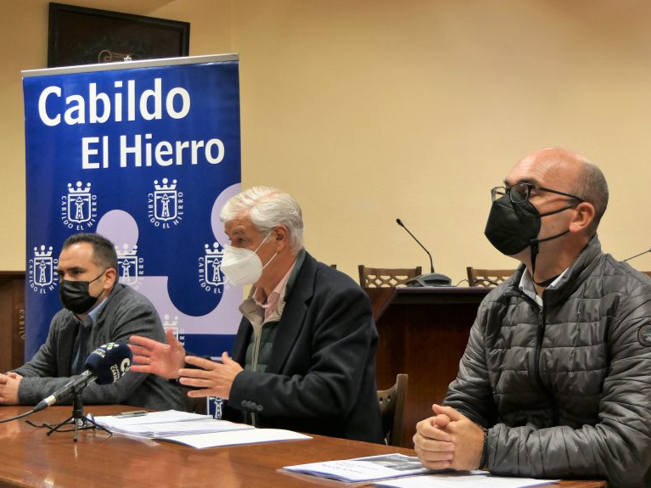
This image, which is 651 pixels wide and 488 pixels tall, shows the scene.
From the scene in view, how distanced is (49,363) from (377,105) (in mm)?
4590

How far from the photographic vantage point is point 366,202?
719 centimetres

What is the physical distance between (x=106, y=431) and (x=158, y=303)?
4.61 feet

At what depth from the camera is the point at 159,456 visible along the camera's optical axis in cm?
184

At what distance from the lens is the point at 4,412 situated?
8.69 feet

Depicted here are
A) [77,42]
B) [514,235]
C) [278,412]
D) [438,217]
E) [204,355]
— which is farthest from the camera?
[438,217]

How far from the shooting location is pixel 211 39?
689 cm

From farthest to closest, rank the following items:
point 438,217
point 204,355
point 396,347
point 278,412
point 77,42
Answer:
1. point 438,217
2. point 77,42
3. point 396,347
4. point 204,355
5. point 278,412

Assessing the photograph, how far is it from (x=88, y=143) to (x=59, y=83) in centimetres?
29

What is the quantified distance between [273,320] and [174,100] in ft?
4.31

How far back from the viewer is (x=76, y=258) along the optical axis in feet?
10.5

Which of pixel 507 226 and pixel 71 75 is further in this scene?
pixel 71 75

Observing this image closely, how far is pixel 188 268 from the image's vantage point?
11.7 ft

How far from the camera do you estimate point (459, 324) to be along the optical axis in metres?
4.90

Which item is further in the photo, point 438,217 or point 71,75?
point 438,217

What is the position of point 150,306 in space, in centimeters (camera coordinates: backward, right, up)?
(-308, -60, -21)

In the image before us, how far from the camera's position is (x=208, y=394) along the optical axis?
2.34 m

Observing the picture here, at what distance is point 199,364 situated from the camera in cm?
231

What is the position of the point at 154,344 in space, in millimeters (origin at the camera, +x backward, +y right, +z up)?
(-2499, -473, -278)

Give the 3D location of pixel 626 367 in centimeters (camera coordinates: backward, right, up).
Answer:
(-173, 58, -24)

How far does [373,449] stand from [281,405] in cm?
47

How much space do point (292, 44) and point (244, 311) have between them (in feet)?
15.4

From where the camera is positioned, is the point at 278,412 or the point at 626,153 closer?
the point at 278,412
